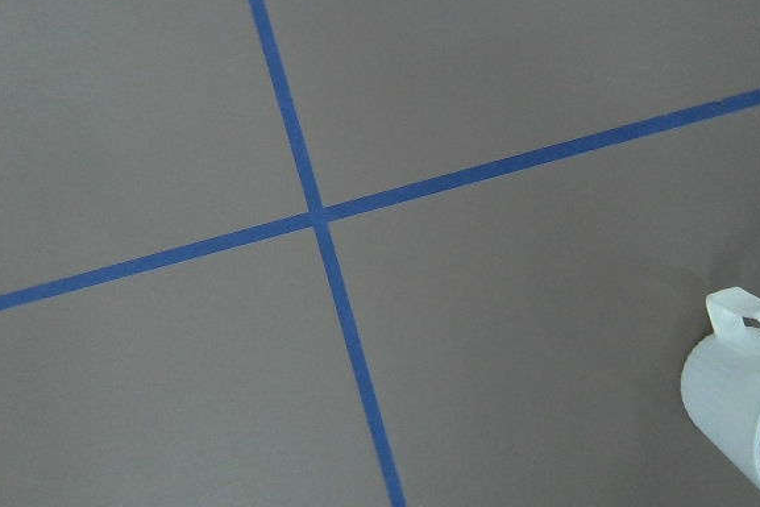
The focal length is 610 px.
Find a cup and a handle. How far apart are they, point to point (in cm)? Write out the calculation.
Cup: at (744, 375), depth ≈ 32.9 cm
Handle: at (730, 306), depth ≈ 35.2 cm
Difference in the image plane ≈ 3.4 cm
Depth difference = 35.2 − 32.9 = 2.3 cm
Total distance = √(difference in the image plane² + depth difference²) = √(3.4² + 2.3²) = 4.1 cm
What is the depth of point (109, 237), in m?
0.413
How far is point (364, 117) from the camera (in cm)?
40.1
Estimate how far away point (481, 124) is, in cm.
39.6
